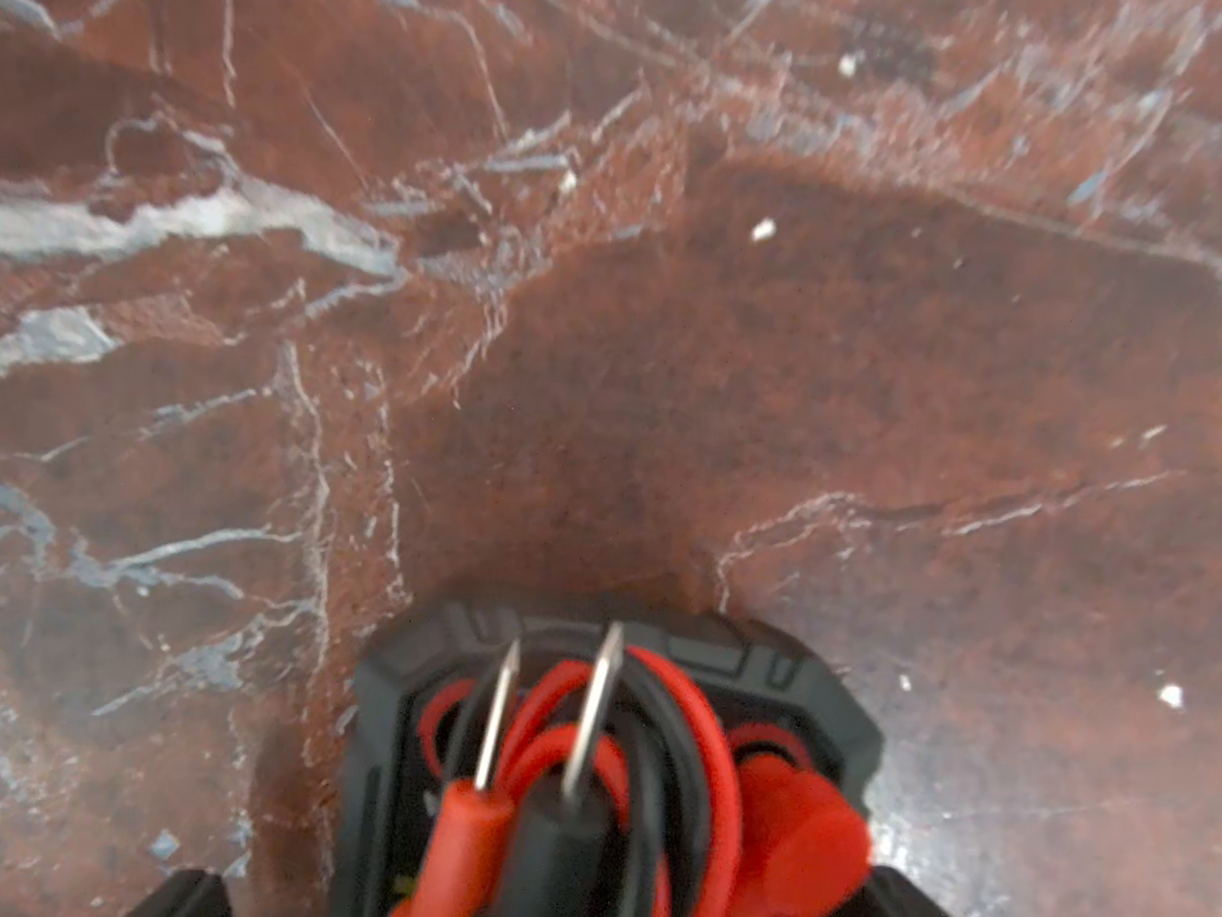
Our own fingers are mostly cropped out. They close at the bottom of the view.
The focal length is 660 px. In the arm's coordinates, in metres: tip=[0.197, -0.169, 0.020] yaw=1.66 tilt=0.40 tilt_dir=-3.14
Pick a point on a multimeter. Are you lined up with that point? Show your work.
Multimeter: pixel (573, 842)
Where the gripper would land: (528, 848)
Offset right in the image ≈ 0.002 m
Offset up in the image ≈ 0.030 m
Image right, in the arm's axes = (cos(yaw), sin(yaw)) = (cos(1.66), sin(1.66)) = (-0.089, 0.996)
Image up, in the arm's axes = (-sin(yaw), cos(yaw)) = (-0.996, -0.089)
Move = offset right × image right + offset up × image up = 0.002 × (-0.089, 0.996) + 0.030 × (-0.996, -0.089) = (-0.030, -0.001) m
New position = tip + move = (0.197, -0.169) + (-0.030, -0.001) = (0.167, -0.170) m
Length of the move = √((-0.030)² + (-0.001)²) = 0.030 m
Lined up (within 0.02 m)? 0.030 ≥ 0.02, so no
